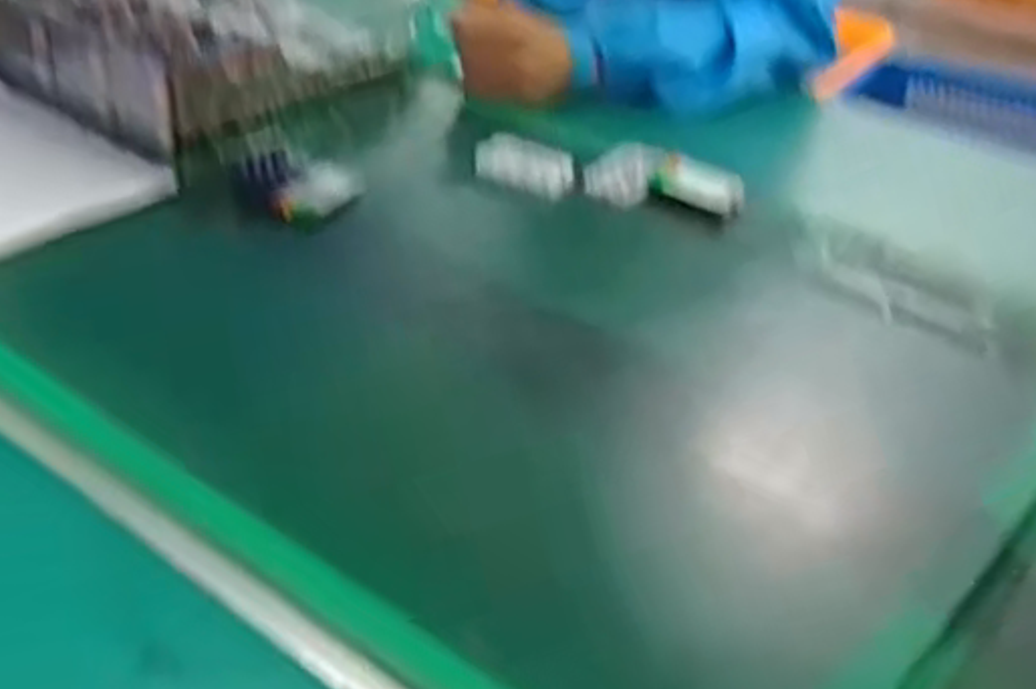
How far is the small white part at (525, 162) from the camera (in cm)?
93.0
